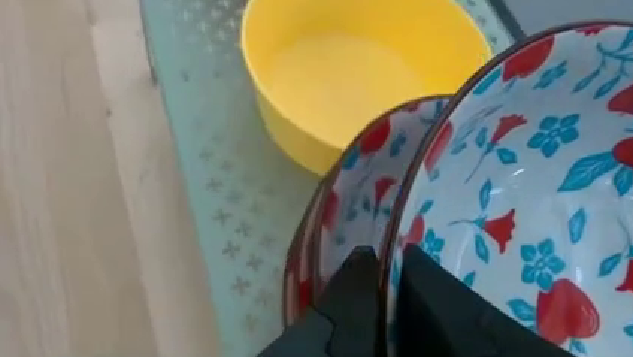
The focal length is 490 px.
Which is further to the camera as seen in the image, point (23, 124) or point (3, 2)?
point (3, 2)

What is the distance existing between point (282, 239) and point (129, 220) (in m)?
0.173

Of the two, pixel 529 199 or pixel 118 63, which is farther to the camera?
pixel 118 63

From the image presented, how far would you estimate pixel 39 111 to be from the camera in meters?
0.377

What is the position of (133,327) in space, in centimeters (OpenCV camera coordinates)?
(-11.8, 9.7, 31.5)

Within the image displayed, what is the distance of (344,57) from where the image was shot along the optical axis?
26.7 centimetres

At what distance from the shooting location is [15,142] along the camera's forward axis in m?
0.361

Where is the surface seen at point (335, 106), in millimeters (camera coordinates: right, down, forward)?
(10, -37, 251)

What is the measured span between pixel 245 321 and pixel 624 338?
137mm

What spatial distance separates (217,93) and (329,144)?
91mm

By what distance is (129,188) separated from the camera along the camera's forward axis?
1.184 ft

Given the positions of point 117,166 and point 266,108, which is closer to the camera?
point 266,108

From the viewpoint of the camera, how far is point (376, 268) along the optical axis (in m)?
0.093

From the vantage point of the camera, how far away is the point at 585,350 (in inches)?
5.70

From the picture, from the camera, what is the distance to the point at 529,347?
0.199 ft

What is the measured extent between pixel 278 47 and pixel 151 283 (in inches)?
7.29

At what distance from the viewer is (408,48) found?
0.853 feet
